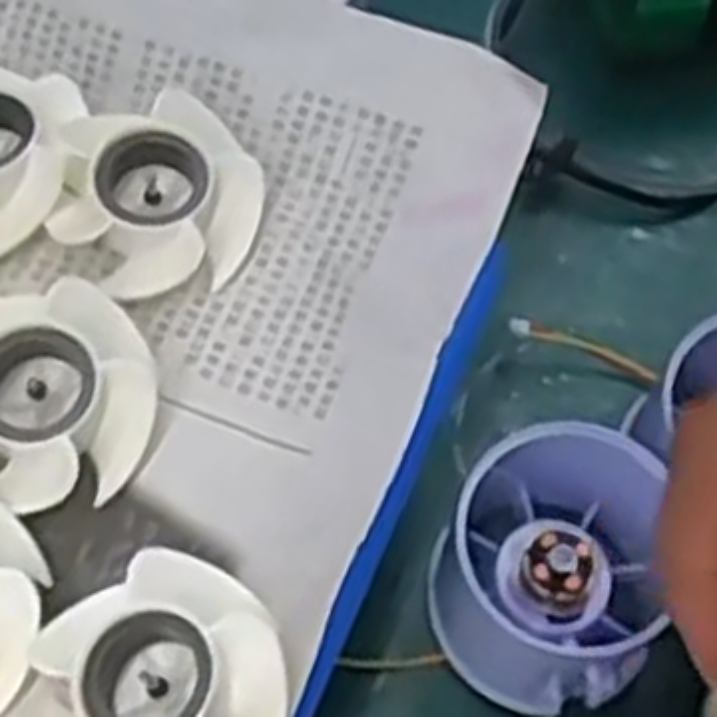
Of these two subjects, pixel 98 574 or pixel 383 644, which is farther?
pixel 383 644

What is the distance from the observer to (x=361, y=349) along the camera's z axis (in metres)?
0.284

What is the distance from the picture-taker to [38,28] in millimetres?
312

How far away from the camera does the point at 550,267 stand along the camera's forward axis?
0.395 m

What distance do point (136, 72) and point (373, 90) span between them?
0.054 metres

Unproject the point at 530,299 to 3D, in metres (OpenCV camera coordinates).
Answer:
(0.047, -0.016, 0.389)

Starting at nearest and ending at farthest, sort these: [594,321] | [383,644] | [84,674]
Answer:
[84,674], [383,644], [594,321]

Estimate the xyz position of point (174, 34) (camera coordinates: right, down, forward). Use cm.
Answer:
(-4.1, -7.1, 30.5)

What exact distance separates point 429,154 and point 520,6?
11.8cm

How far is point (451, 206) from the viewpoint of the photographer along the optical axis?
11.52 inches

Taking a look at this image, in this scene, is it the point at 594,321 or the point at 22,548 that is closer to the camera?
the point at 22,548

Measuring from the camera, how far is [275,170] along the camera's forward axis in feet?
0.987

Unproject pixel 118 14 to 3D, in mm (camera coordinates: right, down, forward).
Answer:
(-54, -77, 307)

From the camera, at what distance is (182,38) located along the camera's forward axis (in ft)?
0.999

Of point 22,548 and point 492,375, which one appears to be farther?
point 492,375

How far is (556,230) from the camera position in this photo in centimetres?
39.9

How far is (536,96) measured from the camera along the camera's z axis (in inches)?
11.74

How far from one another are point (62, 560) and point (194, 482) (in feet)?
0.093

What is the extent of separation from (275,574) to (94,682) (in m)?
0.039

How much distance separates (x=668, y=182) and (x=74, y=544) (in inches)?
8.25

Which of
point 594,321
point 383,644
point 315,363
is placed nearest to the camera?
point 315,363

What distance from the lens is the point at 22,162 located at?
0.283 m
